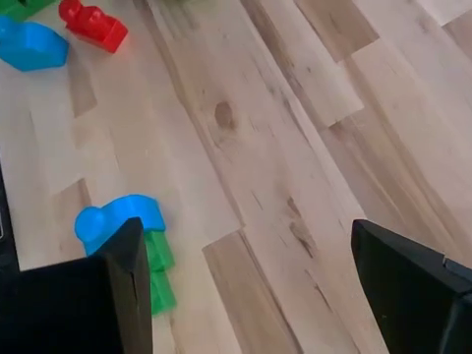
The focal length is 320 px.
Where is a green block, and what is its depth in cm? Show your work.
Pixel: (162, 298)
Edges: (161, 272), (164, 311)
Span in the image = sqrt((164 - 161)**2 + (311 - 272)**2) = 39 px
Physical span ~ 3.0 cm
Depth = focal length * physical span / span in the image = 320 * 3.0 / 39 = 24.6 cm
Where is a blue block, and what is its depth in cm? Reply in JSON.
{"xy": [31, 47], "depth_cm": 33.6}
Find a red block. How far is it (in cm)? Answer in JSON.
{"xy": [92, 25], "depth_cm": 32.3}
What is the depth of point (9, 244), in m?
0.317
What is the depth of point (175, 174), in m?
0.294
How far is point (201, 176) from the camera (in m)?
0.287
